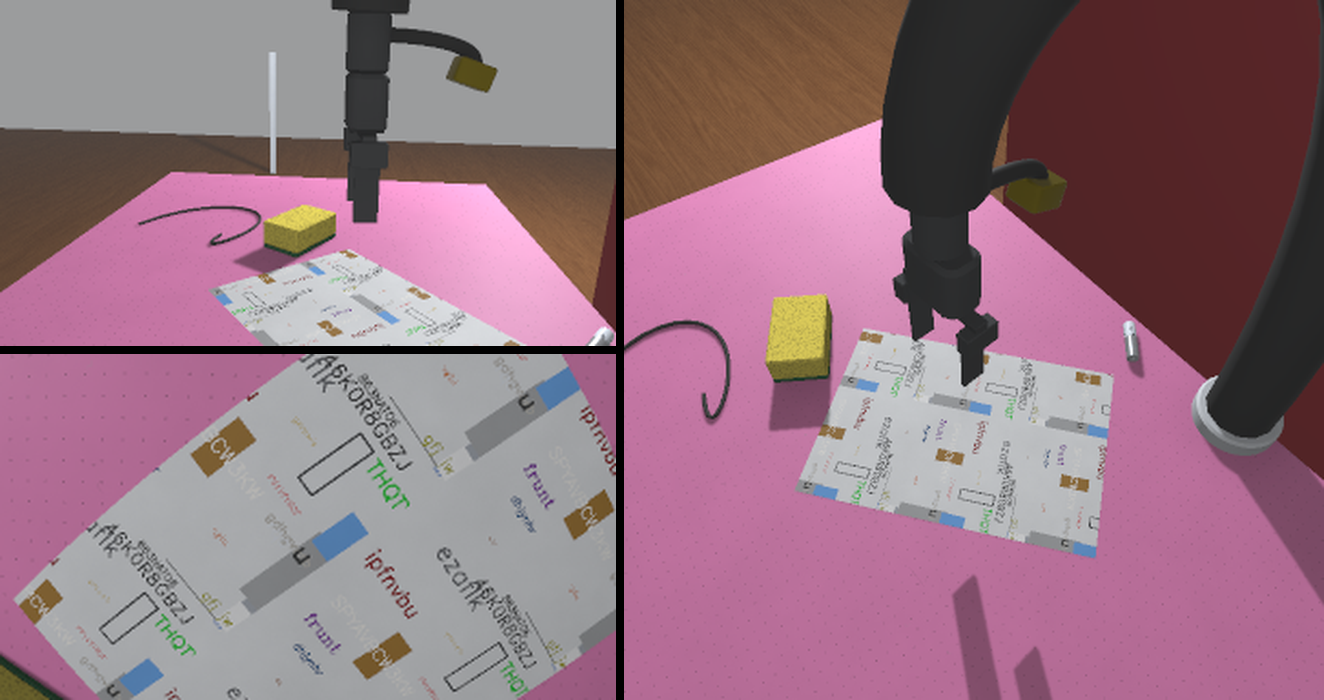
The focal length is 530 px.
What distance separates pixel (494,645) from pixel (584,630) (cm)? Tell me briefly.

5.4 centimetres

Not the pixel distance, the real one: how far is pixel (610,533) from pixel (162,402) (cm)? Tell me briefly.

Looks like 23.0 centimetres.

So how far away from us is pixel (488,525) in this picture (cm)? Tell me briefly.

Looks like 24.3 centimetres.

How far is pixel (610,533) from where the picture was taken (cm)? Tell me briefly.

Estimated at 24.3 centimetres.

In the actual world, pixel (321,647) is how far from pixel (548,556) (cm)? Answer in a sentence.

I get 12.3 centimetres.

